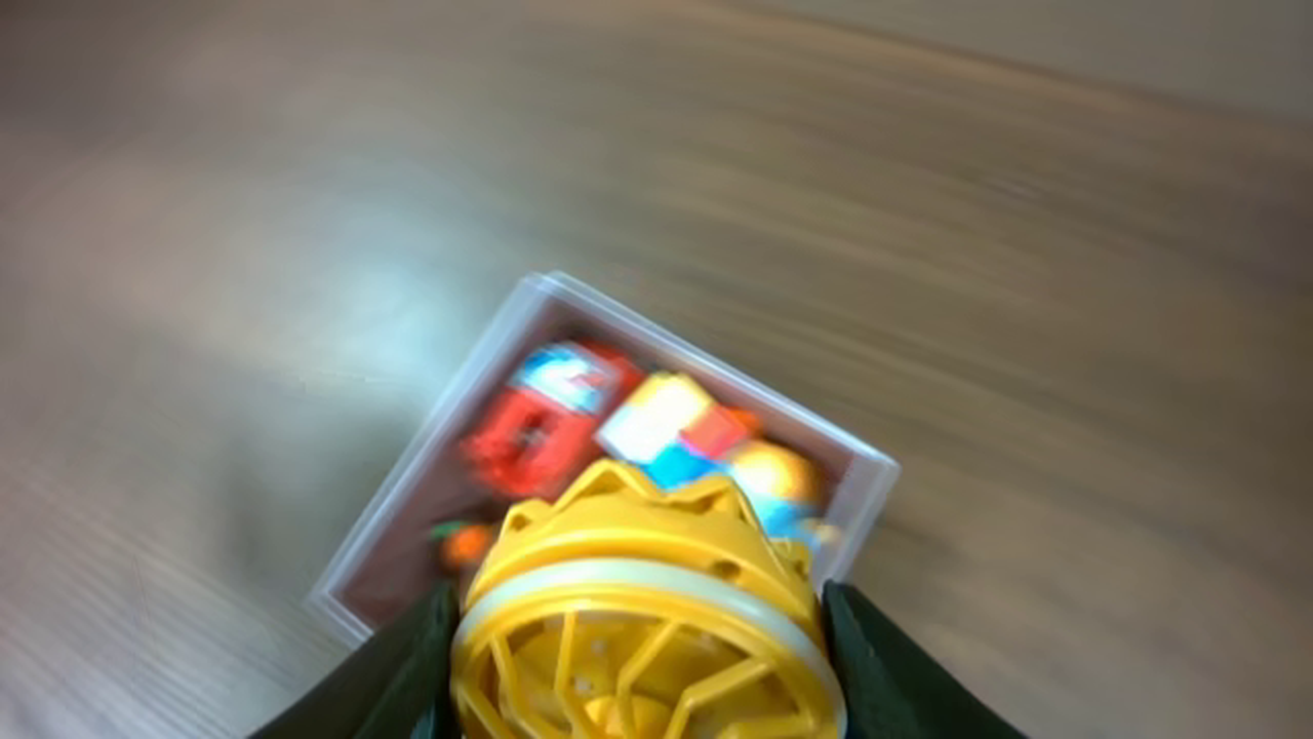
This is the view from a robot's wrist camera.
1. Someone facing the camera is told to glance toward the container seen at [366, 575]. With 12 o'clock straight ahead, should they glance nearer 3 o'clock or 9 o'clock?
3 o'clock
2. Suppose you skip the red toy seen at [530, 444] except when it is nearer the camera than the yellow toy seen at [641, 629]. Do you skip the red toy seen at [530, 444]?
yes
